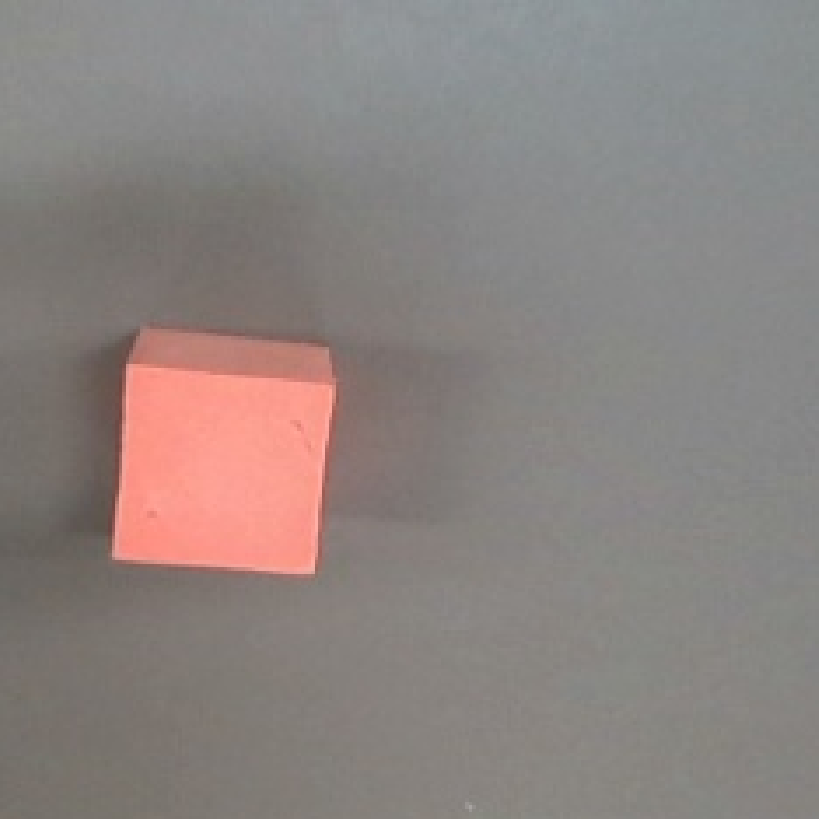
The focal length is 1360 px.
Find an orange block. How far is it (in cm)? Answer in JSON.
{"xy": [225, 453], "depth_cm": 40.2}
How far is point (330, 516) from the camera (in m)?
0.474
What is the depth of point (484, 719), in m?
0.500
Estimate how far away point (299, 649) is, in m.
0.492
